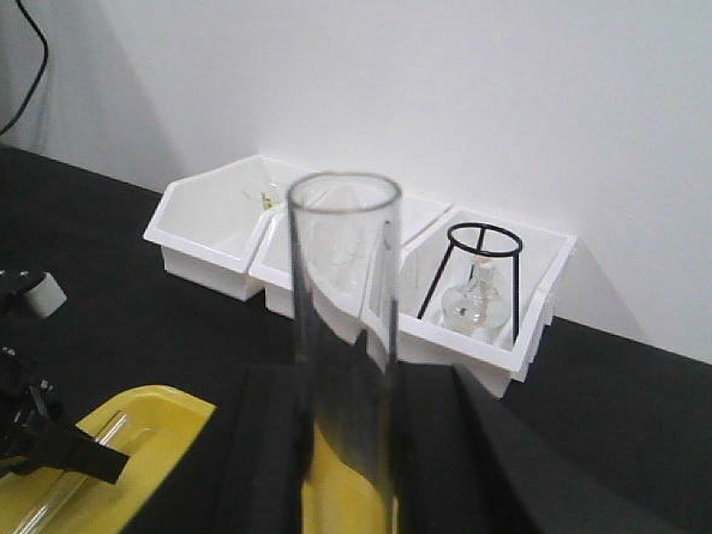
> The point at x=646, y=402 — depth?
628 mm
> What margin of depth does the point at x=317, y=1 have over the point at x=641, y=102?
123 mm
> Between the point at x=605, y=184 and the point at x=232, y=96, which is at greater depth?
The point at x=232, y=96
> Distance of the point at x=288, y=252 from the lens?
714 mm
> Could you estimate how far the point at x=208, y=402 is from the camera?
558 mm
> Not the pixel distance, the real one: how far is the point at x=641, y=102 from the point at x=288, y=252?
425 mm
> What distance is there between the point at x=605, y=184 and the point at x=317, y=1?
425 mm
